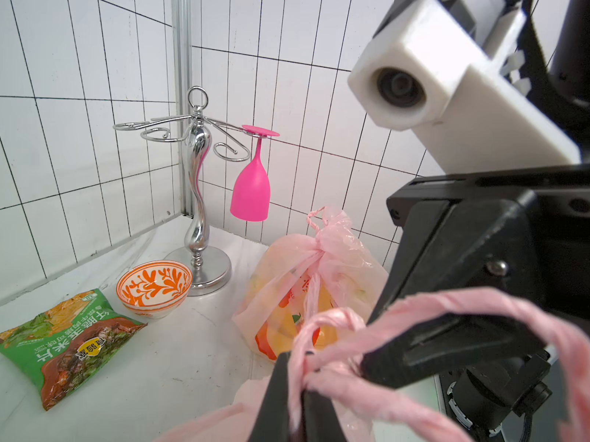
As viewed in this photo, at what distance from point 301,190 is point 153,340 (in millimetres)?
449

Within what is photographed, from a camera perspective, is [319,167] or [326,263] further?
[319,167]

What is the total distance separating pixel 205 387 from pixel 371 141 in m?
0.54

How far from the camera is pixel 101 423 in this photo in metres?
0.29

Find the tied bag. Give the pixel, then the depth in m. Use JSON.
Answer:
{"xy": [290, 275], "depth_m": 0.363}

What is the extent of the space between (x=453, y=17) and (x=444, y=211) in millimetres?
65

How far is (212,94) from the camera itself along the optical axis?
0.65m

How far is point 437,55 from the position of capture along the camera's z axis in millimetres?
76

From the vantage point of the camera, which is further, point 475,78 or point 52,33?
point 52,33

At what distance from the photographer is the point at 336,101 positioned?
1.861ft

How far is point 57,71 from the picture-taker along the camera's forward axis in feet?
1.36

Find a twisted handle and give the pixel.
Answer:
(328,317)

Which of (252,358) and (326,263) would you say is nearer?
(326,263)

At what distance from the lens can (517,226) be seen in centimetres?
8.3

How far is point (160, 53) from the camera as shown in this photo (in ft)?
1.91

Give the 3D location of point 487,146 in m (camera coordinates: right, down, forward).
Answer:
(0.076, -0.028, 0.101)

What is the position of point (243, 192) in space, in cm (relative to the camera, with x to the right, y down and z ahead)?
(-10.3, -5.3, 49.4)

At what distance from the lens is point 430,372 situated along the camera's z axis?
0.299 ft

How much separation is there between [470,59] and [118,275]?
0.60m
